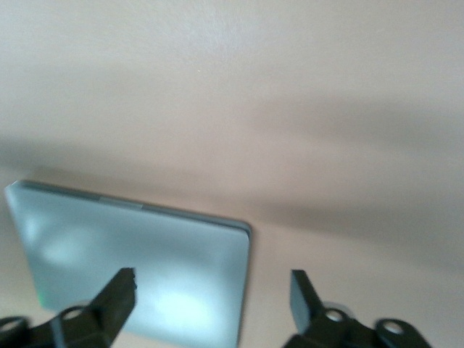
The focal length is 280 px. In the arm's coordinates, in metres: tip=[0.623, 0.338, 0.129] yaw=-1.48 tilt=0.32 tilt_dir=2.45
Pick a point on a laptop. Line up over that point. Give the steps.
Laptop: at (81, 235)
Spot straight below the gripper: (251, 189)
Gap right in the picture ≈ -0.214 m
Gap up in the picture ≈ -0.076 m
Picture right, in the arm's axes = (cos(yaw), sin(yaw)) = (cos(-1.48), sin(-1.48)) = (0.091, -0.996)
Picture up, in the arm's axes = (-sin(yaw), cos(yaw)) = (0.996, 0.091)
Move = gap right * picture right + gap up * picture up = -0.214 * (0.091, -0.996) + (-0.076) * (0.996, 0.091) = (-0.095, 0.206) m
Target = tip + move = (0.623, 0.338) + (-0.095, 0.206) = (0.528, 0.544) m
Distance to move = sqrt((-0.095)^2 + 0.206^2) = 0.227 m
Lined up to begin with (within 0.02 m)? 0.227 >= 0.02, so no
